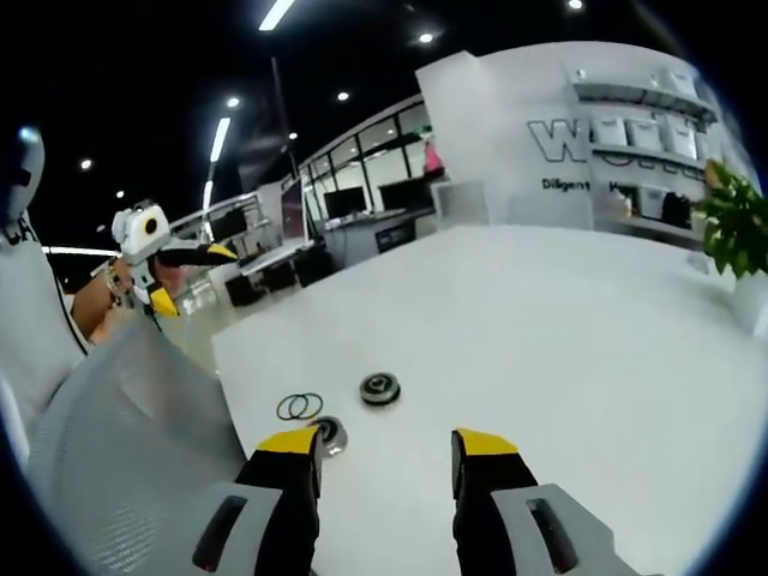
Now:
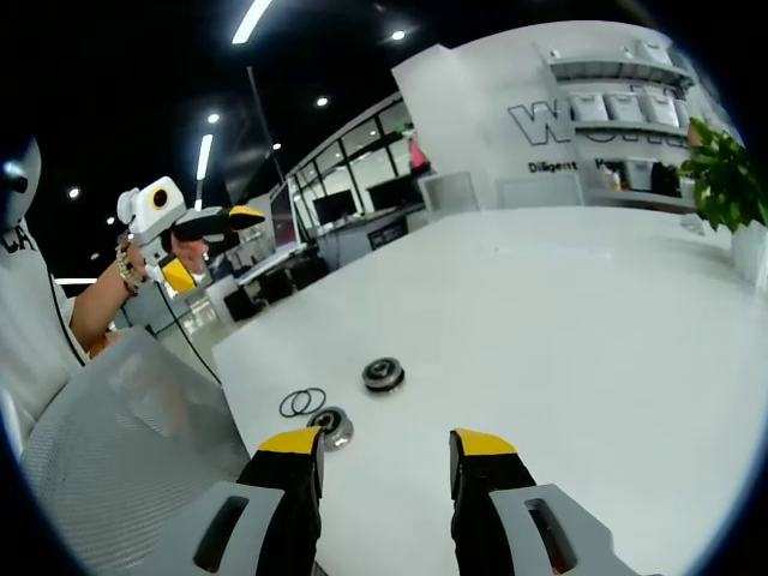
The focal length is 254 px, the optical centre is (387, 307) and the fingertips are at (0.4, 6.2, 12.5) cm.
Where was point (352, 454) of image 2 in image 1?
[348, 461]
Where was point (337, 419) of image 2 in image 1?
[333, 429]
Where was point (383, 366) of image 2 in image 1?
[380, 381]
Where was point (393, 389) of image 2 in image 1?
[389, 404]
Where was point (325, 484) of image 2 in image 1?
[322, 487]
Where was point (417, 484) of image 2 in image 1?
[414, 493]
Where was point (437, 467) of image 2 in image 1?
[434, 477]
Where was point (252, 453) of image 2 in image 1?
[249, 452]
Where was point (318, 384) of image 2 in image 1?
[316, 390]
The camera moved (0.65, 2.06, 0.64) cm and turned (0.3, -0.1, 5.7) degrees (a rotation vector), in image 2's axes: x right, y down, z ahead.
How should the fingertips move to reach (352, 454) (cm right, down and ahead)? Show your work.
Same point in image 1: (348, 461)
Lens distortion: too large to triangulate
Estimated depth: about 18.9 cm
Right of the camera: about -3.0 cm
Down from the camera: about 12.5 cm
From the fingertips = (right, down, depth) - fingertips = (-3.0, 12.5, 18.9) - (0.4, 6.2, 12.5) = (-3.4, 6.3, 6.4) cm
Is that point where the fingertips would close? no
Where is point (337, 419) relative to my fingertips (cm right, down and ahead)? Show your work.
Same point in image 1: (333, 429)
Lens distortion: too large to triangulate
Estimated depth: about 20.5 cm
Right of the camera: about -4.3 cm
Down from the camera: about 9.9 cm
From the fingertips = (right, down, depth) - fingertips = (-4.3, 9.9, 20.5) - (0.4, 6.2, 12.5) = (-4.7, 3.7, 8.0) cm
Is that point where the fingertips would close? no
